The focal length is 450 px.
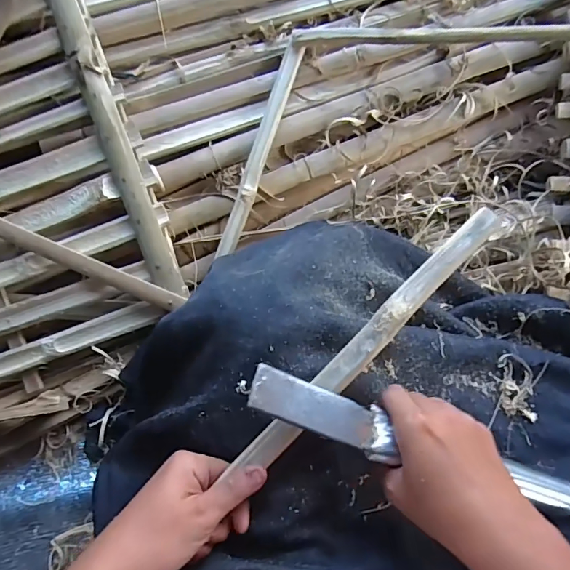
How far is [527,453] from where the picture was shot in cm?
40.9

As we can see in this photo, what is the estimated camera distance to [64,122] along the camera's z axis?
53.2cm

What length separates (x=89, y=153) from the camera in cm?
53.8

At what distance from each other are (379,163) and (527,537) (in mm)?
412

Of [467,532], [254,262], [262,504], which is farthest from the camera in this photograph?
[254,262]

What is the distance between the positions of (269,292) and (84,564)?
0.223m

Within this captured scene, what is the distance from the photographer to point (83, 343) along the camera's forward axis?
1.763ft

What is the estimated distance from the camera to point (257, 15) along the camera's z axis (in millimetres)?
541

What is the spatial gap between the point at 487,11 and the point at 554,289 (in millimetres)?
342

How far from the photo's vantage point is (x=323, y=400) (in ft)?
1.086

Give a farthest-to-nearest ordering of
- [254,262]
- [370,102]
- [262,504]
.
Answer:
[370,102] > [254,262] > [262,504]

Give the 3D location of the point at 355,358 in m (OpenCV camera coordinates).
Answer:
(0.054, 0.056, 0.340)

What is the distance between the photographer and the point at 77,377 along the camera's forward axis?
0.554 metres

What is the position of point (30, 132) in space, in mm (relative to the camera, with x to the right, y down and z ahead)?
(-300, -179, 524)

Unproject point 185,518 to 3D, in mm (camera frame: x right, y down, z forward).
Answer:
(-68, 159, 305)

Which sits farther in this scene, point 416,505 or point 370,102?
point 370,102

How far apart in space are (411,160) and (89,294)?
42.2 centimetres

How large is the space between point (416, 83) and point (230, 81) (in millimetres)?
223

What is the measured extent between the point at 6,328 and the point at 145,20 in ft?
1.337

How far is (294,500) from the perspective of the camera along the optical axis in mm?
332

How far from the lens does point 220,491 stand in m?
0.322

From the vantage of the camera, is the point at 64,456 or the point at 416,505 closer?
the point at 416,505

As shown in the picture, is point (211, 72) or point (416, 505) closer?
point (416, 505)
